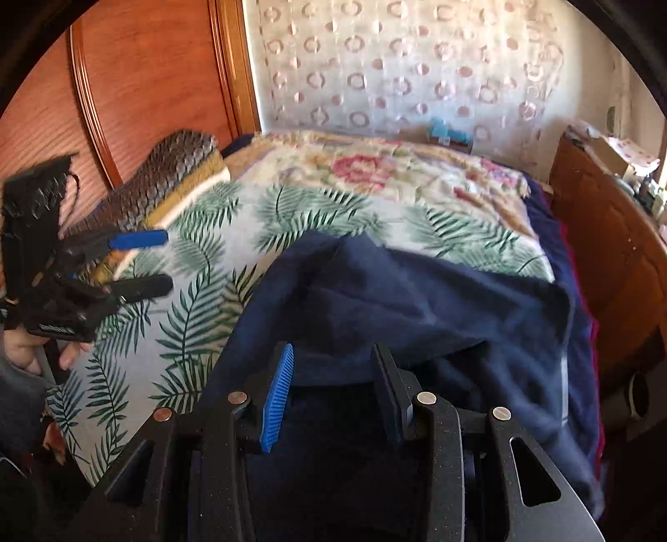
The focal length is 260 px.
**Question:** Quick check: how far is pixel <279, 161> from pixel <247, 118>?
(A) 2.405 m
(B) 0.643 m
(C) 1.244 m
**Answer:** C

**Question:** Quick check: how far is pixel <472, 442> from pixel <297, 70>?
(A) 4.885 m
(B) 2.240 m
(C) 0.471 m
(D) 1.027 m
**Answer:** B

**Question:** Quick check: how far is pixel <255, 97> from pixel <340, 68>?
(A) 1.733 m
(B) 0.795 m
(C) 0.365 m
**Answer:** B

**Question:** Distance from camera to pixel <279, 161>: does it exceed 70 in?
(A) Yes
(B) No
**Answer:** B

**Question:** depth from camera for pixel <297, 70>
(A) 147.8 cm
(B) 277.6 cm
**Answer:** A

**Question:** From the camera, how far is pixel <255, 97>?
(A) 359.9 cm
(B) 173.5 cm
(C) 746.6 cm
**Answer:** B

